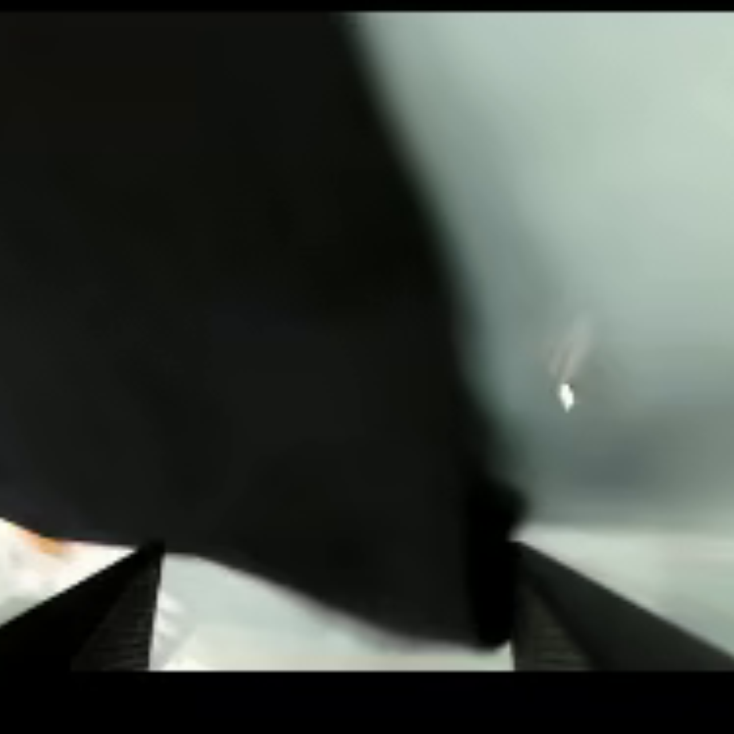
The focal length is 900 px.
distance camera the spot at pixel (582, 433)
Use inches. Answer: About 6.4 inches.
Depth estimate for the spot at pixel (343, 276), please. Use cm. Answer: About 16.3 centimeters.
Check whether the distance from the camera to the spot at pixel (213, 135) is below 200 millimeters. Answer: Yes.
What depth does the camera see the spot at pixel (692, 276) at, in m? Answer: About 0.134 meters.
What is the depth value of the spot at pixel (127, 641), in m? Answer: About 0.165 meters.
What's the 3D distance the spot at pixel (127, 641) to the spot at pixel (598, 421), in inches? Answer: About 3.7 inches.
